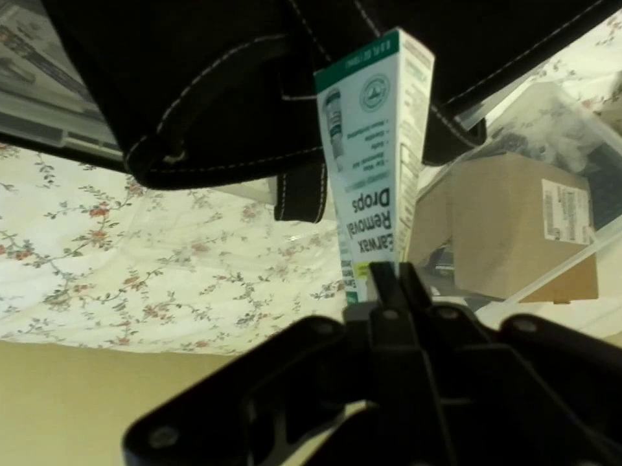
How far away from the viewer does point (529, 30) sit?
(a) 11.7 centimeters
(b) 25.1 centimeters
b
How far away from the viewer does the white box at (368, 149) sit?
(a) 8.1 centimeters
(b) 16.6 centimeters
(c) 3.9 centimeters
(d) 34.1 centimeters
b
How far away from the viewer does point (347, 220) sit?
(a) 29.3 centimeters
(b) 17.6 centimeters
b
How far away from the viewer does point (14, 391) sit?
(a) 84.6 centimeters
(b) 118.9 centimeters
(c) 60.1 centimeters
a
How far away from the viewer does the stitched strap at (300, 194) sit?
(a) 17.8 centimeters
(b) 30.3 centimeters
b
